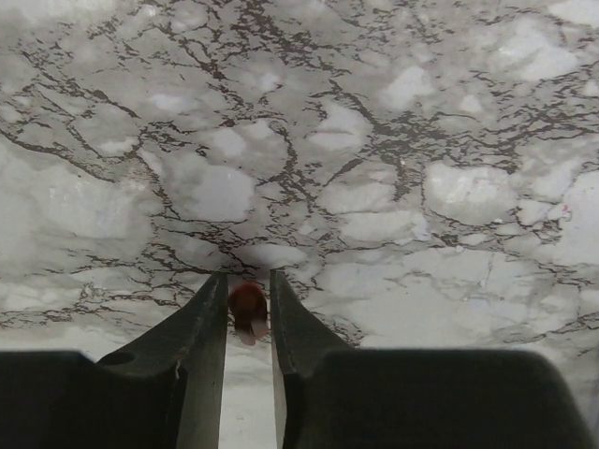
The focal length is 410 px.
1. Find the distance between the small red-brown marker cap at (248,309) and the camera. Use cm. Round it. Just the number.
15
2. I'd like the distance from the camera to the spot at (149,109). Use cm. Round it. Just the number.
12
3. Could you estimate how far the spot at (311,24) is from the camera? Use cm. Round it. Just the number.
12
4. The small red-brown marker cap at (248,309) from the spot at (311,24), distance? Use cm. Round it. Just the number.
10
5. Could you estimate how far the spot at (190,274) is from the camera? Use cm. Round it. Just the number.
15
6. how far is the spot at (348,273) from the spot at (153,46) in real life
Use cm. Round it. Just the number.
10
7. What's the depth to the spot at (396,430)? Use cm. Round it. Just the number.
3
